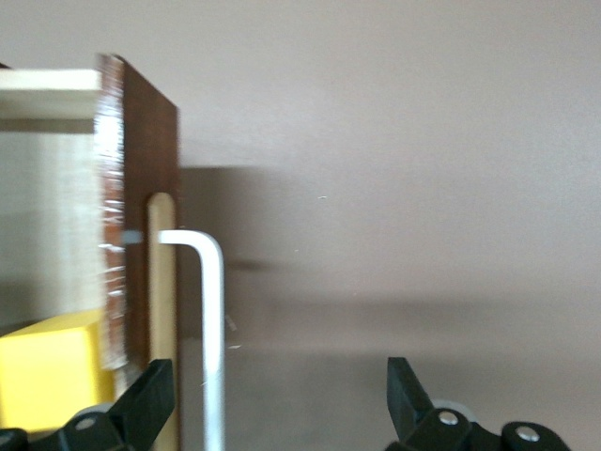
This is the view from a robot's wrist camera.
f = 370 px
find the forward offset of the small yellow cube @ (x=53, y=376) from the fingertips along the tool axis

0.5 in

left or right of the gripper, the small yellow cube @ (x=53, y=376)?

Left

